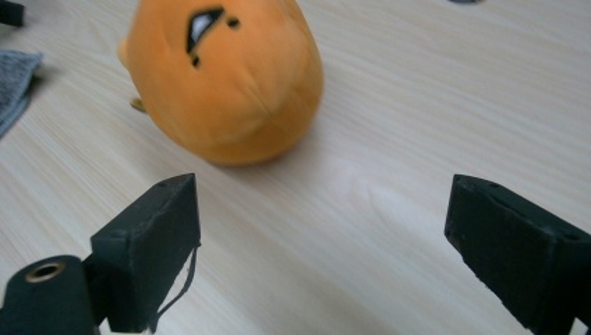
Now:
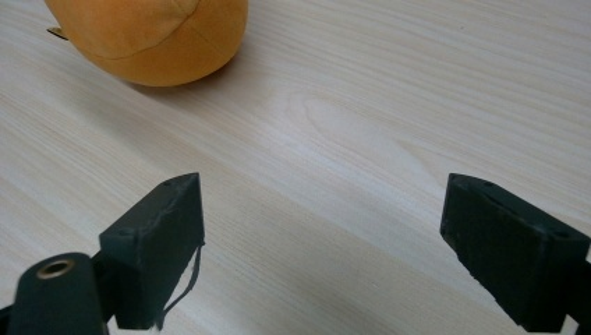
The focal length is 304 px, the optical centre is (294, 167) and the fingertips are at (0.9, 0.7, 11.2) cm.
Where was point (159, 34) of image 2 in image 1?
[242, 131]
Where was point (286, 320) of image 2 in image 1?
out of view
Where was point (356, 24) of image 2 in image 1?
[422, 103]
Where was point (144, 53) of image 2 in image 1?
[223, 144]
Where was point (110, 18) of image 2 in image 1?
[198, 115]
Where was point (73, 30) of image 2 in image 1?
[156, 111]
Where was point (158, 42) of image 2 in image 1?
[239, 137]
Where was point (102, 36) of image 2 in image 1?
[186, 127]
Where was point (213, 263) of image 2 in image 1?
out of view
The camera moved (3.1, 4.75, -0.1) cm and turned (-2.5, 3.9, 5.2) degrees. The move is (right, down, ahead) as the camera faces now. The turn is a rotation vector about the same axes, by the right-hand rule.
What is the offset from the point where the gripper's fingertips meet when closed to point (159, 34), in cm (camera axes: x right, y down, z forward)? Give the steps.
Same point in image 1: (242, 131)
Lens distortion: small
With the camera's turn undone = (242, 131) rotated by (2.5, -3.9, -5.2) degrees = (216, 123)
Disparity in y = 123 - 34 = 89 px
Pixels from centre = 123 - 167 = -44 px
Depth = (focal length * move down - pixels from centre * move ahead) / disparity = (304 * 4.75 - (-44) * (-0.1)) / 89 = (1444 - 4.4) / 89 = 1439.6 / 89 = 16.2 cm
Right of the camera = (x - centre x) * depth / focal length = (159 - 294) * 16.2 / 304 = -7.2 cm
Down from the camera = (y - centre y) * depth / focal length = (34 - 167) * 16.2 / 304 = -7.1 cm
From the fingertips = (right, down, depth) - fingertips = (-7.2, -7.1, 16.2) - (0.9, 0.7, 11.2) = (-8.1, -7.8, 5.0) cm
Would closing now pinch that exact spot? no
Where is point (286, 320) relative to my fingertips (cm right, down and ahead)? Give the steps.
Same point in image 1: out of view, so can't triangulate
Depth ~ 15.2 cm
Right of the camera = (x - centre x) * depth / focal length = (286 - 294) * 15.2 / 304 = -0.4 cm
Down from the camera = (y - centre y) * depth / focal length = (320 - 167) * 15.2 / 304 = 7.6 cm
From the fingertips = (right, down, depth) - fingertips = (-0.4, 7.6, 15.2) - (0.9, 0.7, 11.2) = (-1.3, 6.9, 4.0) cm
Would closing now pinch that exact spot? no
